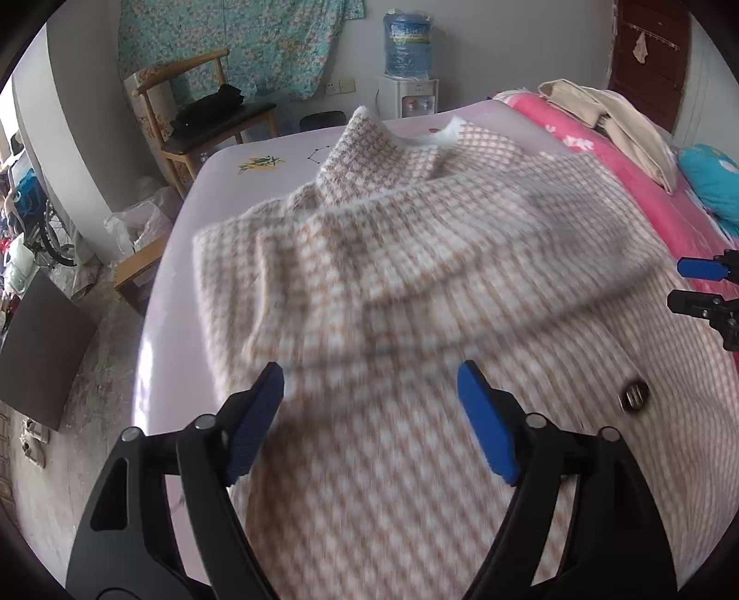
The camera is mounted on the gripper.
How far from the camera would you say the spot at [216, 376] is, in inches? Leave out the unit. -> 6.0
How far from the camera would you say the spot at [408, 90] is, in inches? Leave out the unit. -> 47.2
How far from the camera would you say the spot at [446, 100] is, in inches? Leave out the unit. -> 58.9
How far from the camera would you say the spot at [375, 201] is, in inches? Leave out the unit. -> 8.4
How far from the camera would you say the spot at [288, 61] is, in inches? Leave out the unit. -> 42.4
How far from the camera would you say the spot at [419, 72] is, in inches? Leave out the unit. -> 45.4
